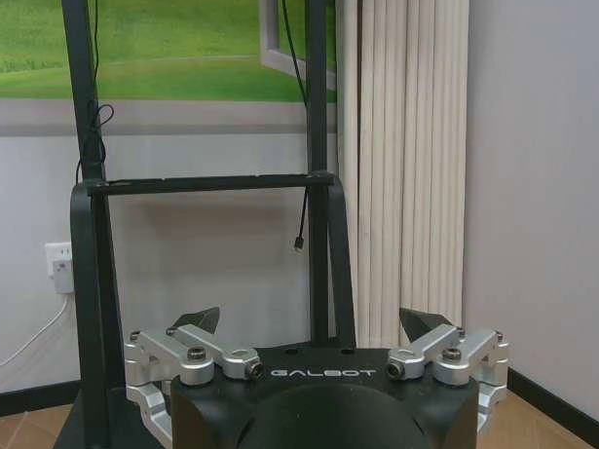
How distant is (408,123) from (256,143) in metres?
0.405

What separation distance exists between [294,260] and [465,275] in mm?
514

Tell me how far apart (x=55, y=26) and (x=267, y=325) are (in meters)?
0.922

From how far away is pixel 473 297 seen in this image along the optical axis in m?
1.122

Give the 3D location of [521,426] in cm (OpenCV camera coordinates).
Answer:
(52.0, 47.3, 89.3)

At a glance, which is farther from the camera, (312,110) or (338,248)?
(312,110)

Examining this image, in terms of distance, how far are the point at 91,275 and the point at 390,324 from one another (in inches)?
30.12

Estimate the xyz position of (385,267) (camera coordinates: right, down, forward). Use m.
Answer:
(0.233, 0.117, 1.043)

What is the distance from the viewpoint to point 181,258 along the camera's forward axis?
3.339ft

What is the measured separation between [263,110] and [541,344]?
0.914 meters

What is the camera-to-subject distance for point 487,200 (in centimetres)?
104.8

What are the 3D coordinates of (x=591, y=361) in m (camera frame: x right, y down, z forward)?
(0.629, 0.296, 0.825)

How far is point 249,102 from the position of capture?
100.6cm

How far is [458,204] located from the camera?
1083 mm

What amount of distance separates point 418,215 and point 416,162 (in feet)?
0.477

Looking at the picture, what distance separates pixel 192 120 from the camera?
0.969 metres

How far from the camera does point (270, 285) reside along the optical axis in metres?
1.110

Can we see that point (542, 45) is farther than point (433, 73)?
No

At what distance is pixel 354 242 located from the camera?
39.97 inches

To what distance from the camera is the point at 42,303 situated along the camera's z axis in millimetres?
926
